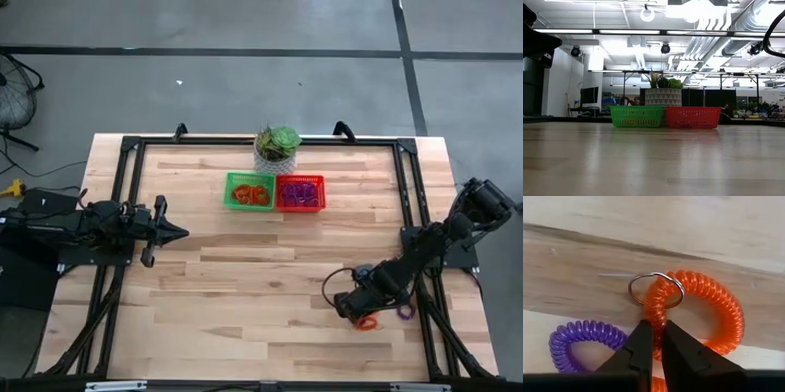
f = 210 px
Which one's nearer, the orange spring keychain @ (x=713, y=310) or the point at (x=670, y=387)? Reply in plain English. Of the point at (x=670, y=387) and the orange spring keychain @ (x=713, y=310), the one nearer the lens is the point at (x=670, y=387).
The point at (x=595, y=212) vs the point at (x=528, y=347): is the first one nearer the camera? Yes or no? Yes
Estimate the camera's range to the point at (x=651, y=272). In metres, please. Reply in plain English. The depth of the point at (x=651, y=272) is 0.116 m.
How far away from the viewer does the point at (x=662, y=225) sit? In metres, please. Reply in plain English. The distance from the camera to the point at (x=662, y=225) is 0.105 m.
